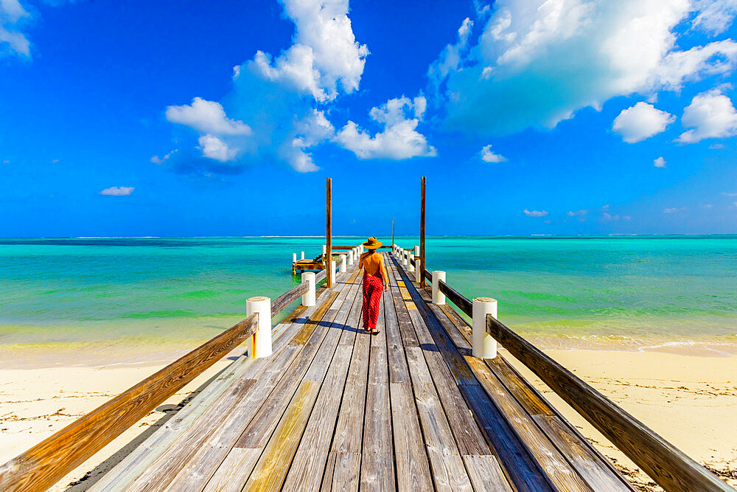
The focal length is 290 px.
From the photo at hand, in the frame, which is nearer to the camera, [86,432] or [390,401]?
[86,432]

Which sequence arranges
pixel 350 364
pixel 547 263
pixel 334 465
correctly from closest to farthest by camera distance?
pixel 334 465 → pixel 350 364 → pixel 547 263

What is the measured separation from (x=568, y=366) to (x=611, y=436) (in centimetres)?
663

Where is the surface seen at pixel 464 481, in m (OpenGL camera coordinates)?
(0.76, -1.87, -2.34)

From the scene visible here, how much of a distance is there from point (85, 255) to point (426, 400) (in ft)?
237

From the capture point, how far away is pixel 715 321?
1251 centimetres

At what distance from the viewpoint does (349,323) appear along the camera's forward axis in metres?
6.73

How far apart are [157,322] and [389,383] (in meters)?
12.6

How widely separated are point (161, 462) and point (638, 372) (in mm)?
9545

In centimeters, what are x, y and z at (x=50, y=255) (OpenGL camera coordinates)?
(-5825, -175, -5391)

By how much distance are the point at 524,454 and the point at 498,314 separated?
470 inches

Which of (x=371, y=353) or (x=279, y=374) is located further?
(x=371, y=353)

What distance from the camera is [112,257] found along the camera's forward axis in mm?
49844

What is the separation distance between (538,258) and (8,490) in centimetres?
5077

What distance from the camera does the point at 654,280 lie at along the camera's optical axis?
23.4 m

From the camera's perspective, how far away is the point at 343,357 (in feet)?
15.9

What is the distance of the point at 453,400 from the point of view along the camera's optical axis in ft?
11.5

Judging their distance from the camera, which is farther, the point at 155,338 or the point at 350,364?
the point at 155,338

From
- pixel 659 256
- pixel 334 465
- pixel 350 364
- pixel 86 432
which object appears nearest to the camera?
pixel 86 432

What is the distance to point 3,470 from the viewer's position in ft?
4.74

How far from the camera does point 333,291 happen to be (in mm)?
10461

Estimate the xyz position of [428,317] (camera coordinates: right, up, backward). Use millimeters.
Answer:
(1454, -1731, -7125)

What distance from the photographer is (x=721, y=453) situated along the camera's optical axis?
414cm
